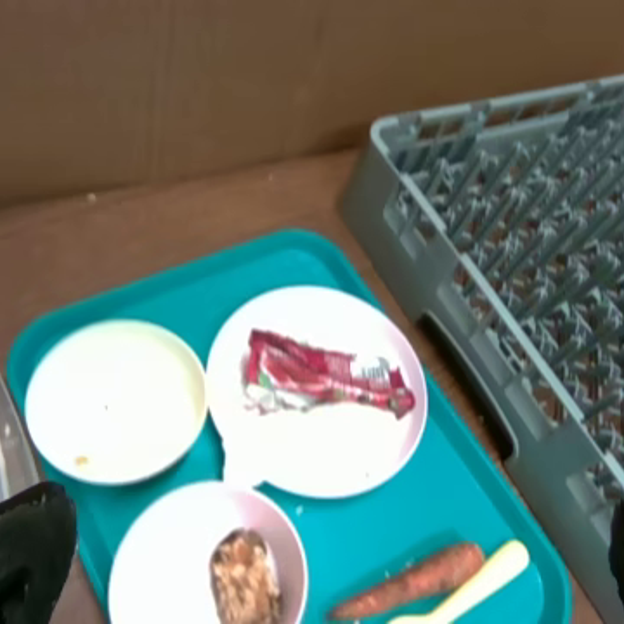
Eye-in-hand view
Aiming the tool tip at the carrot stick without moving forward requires 70 millimeters right and 277 millimeters down.
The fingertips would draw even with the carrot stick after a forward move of 213 millimeters.
